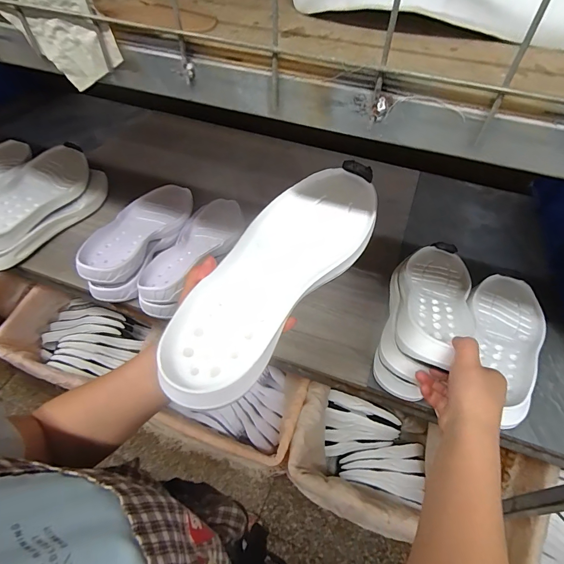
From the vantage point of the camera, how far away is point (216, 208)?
2.352 ft

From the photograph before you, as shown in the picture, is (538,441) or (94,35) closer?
(94,35)

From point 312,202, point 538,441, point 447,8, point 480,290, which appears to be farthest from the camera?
point 480,290

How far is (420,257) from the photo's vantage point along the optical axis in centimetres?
57.7

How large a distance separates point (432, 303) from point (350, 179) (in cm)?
22.1

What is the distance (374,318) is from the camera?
57.1cm

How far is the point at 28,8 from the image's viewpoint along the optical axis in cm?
26.1

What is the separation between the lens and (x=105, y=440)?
13.84 inches

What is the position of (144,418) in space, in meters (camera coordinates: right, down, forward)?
(-0.147, 0.149, 0.359)

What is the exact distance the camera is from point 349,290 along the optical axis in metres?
0.60

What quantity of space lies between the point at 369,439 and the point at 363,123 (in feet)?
3.55

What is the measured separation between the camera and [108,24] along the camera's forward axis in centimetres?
24.9

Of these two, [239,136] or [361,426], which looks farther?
[361,426]

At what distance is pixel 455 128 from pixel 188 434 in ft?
2.91

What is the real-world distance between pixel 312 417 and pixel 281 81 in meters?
0.79

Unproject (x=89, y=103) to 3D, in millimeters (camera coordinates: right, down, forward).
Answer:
(-587, -540, 1095)

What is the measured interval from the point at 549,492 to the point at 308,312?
53.3 centimetres

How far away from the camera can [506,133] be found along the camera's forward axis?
203mm

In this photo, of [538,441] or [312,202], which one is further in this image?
[538,441]

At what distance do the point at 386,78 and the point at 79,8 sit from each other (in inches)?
8.46

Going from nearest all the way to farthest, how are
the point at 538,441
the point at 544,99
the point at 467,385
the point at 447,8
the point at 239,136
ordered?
the point at 544,99 → the point at 447,8 → the point at 467,385 → the point at 538,441 → the point at 239,136

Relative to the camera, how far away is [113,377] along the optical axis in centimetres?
35.9

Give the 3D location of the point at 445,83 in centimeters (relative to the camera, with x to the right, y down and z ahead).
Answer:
(9.3, -11.2, 19.6)
